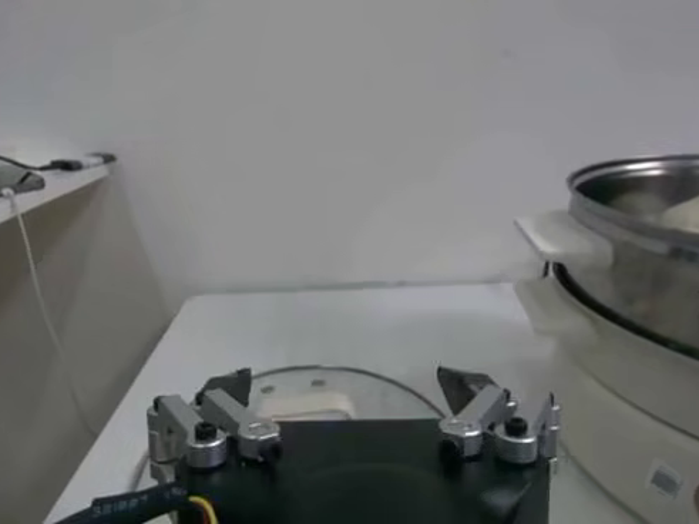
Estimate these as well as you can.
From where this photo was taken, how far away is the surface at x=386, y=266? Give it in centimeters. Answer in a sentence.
The camera sees the surface at x=386, y=266 at a depth of 73.0 centimeters.
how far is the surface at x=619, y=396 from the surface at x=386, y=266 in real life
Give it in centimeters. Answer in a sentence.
Measured in 3D, the distance from the surface at x=386, y=266 to the surface at x=619, y=396 is 42.2 centimeters.
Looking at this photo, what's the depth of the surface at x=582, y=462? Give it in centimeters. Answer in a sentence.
The z-distance from the camera to the surface at x=582, y=462 is 38.2 centimeters.
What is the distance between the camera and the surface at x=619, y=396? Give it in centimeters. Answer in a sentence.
In this image, the depth of the surface at x=619, y=396 is roughly 33.9 centimeters.
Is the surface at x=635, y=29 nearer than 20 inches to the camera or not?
No.
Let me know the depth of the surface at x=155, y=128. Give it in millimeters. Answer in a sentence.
The distance from the camera to the surface at x=155, y=128 is 654 millimeters.
